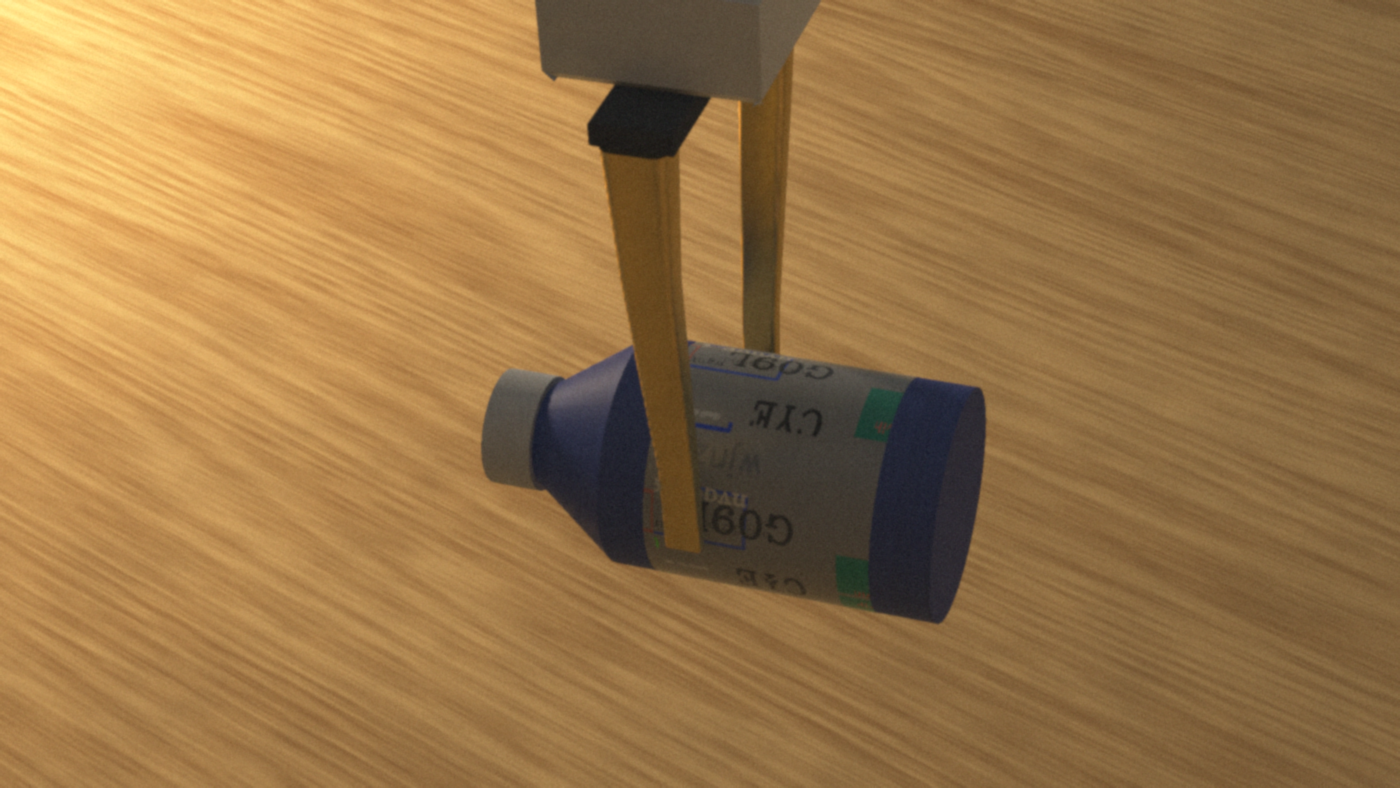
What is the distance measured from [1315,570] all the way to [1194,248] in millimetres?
264

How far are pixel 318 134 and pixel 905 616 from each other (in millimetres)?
847

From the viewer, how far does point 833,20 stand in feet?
4.861

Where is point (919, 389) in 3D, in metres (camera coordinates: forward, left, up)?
(0.569, -0.053, 0.001)

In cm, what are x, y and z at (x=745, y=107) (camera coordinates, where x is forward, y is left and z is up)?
(57.3, -1.1, 7.0)

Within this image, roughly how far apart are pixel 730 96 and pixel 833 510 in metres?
0.117

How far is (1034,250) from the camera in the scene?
1.280 metres

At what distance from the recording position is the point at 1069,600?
1.055m

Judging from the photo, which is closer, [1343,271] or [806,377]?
[806,377]

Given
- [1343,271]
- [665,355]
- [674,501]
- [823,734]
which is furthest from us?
[1343,271]

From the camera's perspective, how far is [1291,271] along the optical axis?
127.2 cm

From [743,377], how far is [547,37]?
117 mm

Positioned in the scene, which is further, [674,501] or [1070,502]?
[1070,502]

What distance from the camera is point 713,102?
1.395 m

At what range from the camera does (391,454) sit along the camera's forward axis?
1.121 meters

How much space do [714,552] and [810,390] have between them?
4.6cm

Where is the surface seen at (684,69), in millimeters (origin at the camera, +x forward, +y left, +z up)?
(485, 3, 67)

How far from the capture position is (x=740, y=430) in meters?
0.565

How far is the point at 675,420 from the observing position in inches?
21.16

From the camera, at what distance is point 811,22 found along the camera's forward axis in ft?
4.851

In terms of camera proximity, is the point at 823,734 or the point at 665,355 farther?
the point at 823,734

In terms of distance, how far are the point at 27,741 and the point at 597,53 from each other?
57.9 centimetres

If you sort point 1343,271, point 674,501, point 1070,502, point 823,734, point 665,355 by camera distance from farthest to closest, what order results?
point 1343,271 > point 1070,502 > point 823,734 > point 674,501 > point 665,355
